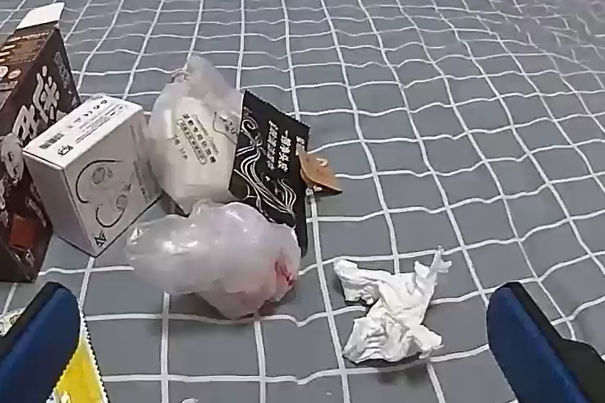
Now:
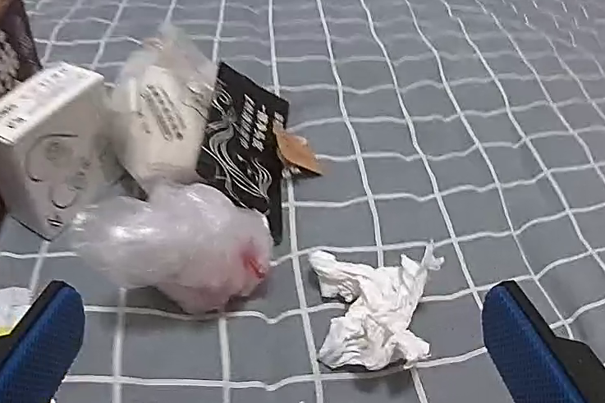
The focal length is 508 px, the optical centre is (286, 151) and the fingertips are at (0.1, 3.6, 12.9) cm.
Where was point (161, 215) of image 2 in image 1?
[204, 230]
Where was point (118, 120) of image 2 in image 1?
[156, 146]
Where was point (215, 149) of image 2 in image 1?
[245, 171]
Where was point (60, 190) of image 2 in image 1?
[104, 211]
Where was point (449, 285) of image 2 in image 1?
[458, 288]
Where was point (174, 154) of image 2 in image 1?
[209, 176]
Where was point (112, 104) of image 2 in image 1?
[150, 132]
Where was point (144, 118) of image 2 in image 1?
[180, 144]
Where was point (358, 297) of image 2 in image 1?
[377, 300]
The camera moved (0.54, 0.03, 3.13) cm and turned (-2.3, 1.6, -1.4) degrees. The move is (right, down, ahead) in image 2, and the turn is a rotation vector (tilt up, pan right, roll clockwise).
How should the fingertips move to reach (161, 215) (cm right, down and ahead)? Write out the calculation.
Match in image 1: (204, 230)
Lens distortion: small
Corrected for the turn = (204, 230) rotated by (2.3, -1.6, 1.4) degrees = (188, 207)
Parallax in x = 188 - 161 = 27 px
Pixels from centre = 188 - 286 = -98 px
Depth = (focal length × move right - pixels from centre × move ahead) / parallax = (508 × 0.54 - (-98) × 3.13) / 27 = (274.32 - (-306.74)) / 27 = 581.06 / 27 = 21.5 cm
Right of the camera = (x - centre x) × depth / focal length = (161 - 286) × 21.5 / 508 = -5.3 cm
Down from the camera = (y - centre y) × depth / focal length = (215 - 151) × 21.5 / 508 = 2.7 cm
From the fingertips = (right, down, depth) - fingertips = (-5.3, 2.7, 21.5) - (0.1, 3.6, 12.9) = (-5.4, -0.9, 8.6) cm
Between the fingers? no
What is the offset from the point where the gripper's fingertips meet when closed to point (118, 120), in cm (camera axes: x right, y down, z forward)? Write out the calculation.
Match in image 1: (156, 146)
Lens distortion: too large to triangulate
Depth by eye ≈ 27.2 cm
Right of the camera ≈ -9.4 cm
Down from the camera ≈ -1.7 cm
From the fingertips = (right, down, depth) - fingertips = (-9.4, -1.7, 27.2) - (0.1, 3.6, 12.9) = (-9.5, -5.3, 14.3) cm
Between the fingers? no
